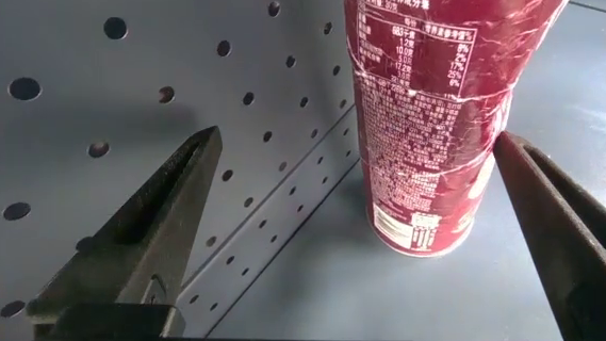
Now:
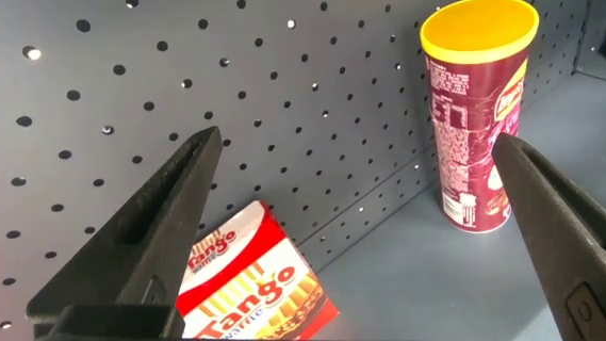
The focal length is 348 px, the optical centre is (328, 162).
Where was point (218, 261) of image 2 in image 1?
out of view
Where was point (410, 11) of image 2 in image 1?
out of view
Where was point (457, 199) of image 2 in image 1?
[405, 220]
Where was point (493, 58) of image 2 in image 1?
out of view
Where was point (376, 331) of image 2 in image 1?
out of view
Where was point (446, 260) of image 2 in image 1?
[393, 321]
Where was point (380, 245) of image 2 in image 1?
[276, 310]
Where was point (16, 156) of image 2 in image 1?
out of view
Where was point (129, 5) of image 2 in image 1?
out of view
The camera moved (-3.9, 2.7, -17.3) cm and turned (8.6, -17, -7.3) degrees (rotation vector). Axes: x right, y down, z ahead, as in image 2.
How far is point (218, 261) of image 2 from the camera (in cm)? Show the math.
Same point in image 1: out of view, so can't triangulate
Depth ≈ 26.2 cm
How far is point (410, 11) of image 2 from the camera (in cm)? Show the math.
Same point in image 1: out of view, so can't triangulate
Depth ≈ 28.5 cm
